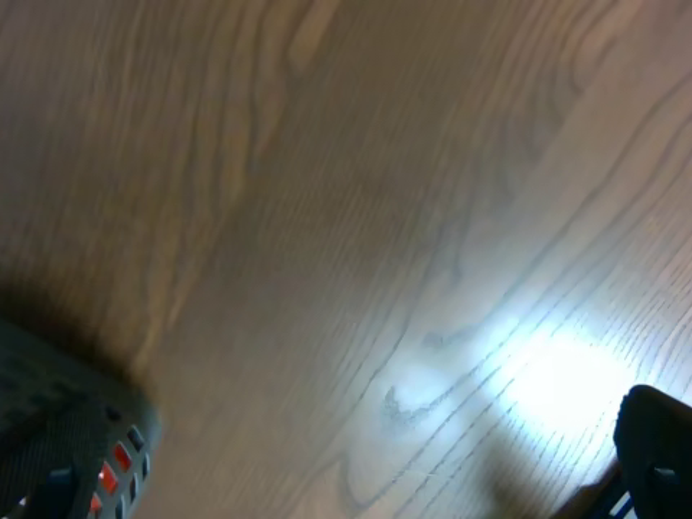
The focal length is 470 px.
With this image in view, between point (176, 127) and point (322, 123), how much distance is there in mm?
108

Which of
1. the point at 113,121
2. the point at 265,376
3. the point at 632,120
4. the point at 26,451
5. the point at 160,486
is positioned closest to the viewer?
the point at 26,451

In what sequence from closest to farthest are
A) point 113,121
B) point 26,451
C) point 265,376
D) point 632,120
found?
point 26,451 → point 632,120 → point 113,121 → point 265,376

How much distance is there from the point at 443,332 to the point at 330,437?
0.133 meters

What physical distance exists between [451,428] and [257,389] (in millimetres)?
166

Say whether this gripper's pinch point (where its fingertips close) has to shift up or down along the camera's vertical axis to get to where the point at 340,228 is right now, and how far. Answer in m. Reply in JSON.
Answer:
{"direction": "up", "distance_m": 0.058}

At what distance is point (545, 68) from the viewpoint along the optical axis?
12.62 inches

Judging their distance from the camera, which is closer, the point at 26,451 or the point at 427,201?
the point at 26,451

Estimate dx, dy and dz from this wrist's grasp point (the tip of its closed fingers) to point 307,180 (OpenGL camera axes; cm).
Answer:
(-3.2, 9.3, -25.6)

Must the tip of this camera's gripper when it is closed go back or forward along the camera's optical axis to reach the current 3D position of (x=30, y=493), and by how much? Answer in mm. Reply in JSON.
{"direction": "back", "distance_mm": 21}

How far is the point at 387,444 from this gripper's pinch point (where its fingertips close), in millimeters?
328

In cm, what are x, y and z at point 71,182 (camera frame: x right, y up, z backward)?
(-20.9, 5.9, -36.3)

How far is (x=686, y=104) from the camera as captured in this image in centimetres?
31.9

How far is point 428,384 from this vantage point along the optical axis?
381mm

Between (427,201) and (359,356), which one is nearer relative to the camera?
(427,201)

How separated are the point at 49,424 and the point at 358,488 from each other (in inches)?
14.87

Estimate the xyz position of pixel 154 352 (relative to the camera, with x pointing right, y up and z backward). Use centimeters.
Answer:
(-15.7, -7.7, -39.1)

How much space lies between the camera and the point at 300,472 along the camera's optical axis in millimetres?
408

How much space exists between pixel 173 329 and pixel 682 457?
372mm

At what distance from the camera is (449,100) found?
1.083ft

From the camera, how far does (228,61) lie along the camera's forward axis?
1.099 feet

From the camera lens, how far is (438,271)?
359 mm

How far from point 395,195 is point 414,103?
67 mm

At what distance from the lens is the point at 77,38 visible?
1.111 ft

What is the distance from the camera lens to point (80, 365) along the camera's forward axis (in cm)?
38.3

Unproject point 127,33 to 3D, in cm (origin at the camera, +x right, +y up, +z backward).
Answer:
(-15.5, 16.0, -33.5)

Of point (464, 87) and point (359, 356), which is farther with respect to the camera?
point (359, 356)
